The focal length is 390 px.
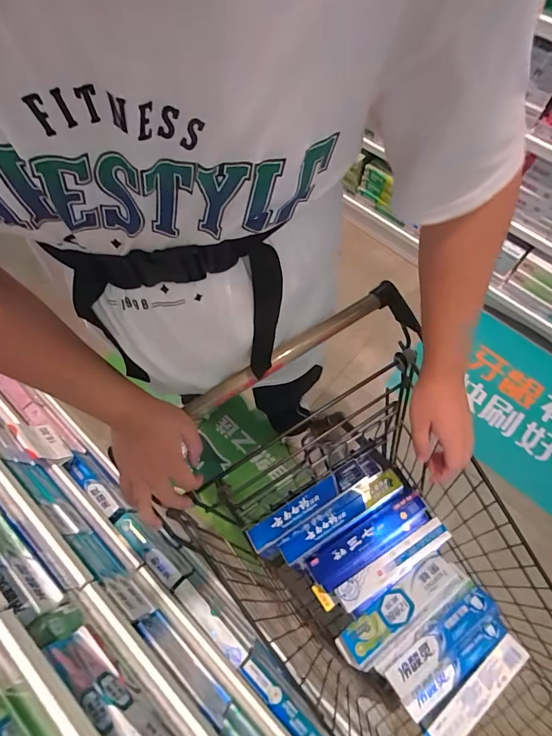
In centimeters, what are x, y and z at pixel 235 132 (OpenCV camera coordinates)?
(-2.4, -13.7, 22.5)

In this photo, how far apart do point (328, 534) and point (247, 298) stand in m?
0.474

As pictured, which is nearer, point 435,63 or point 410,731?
point 435,63

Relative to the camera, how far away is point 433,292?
1.514 ft

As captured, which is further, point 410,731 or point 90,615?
point 410,731

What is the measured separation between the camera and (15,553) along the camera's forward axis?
64.9 cm

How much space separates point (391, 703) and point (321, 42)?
1.234m

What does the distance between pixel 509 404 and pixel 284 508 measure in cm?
109.4

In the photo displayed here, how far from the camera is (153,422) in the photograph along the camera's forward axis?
18.64 inches

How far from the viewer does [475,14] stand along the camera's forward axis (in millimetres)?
212

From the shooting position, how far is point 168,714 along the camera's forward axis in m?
0.596

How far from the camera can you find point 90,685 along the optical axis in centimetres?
53.6

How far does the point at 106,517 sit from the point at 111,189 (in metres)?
0.975

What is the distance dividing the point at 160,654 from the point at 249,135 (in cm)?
85.9

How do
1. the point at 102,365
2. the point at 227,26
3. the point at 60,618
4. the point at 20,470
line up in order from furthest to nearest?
1. the point at 20,470
2. the point at 60,618
3. the point at 102,365
4. the point at 227,26

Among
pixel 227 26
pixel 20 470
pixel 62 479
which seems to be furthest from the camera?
pixel 62 479

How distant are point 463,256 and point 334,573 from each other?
53.9cm

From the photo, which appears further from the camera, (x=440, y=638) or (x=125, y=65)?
(x=440, y=638)

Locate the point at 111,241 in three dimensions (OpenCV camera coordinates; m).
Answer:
(-0.129, -0.099, 0.304)

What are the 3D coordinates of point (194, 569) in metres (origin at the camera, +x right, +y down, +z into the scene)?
(-0.227, 0.559, 1.075)

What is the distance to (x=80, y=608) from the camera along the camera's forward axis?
65.3 cm

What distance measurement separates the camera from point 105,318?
37.2cm

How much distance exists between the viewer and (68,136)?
0.703ft
